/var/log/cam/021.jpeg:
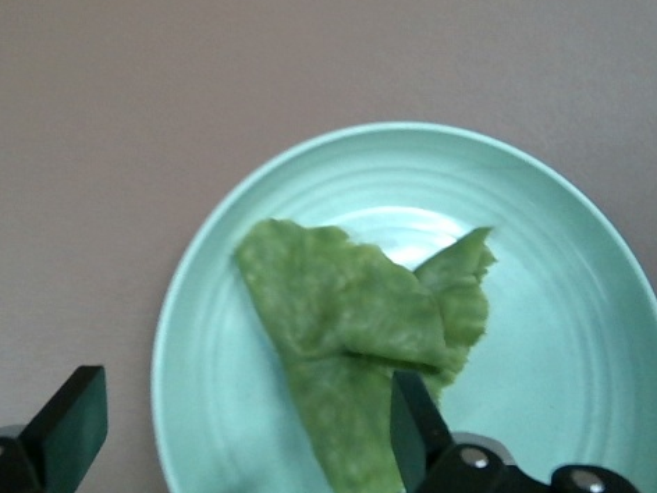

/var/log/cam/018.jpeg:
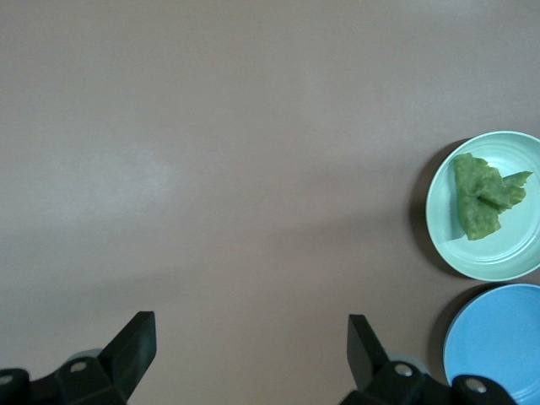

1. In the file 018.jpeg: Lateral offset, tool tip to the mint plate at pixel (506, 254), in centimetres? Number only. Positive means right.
33.3
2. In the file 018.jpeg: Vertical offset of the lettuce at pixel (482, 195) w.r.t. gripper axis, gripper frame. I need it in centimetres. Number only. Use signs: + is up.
5.3
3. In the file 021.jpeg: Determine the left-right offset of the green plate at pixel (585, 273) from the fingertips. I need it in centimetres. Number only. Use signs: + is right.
13.6
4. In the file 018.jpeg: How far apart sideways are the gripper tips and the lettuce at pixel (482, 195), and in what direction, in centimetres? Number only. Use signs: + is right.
28.3
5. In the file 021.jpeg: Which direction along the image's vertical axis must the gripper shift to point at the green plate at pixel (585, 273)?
up
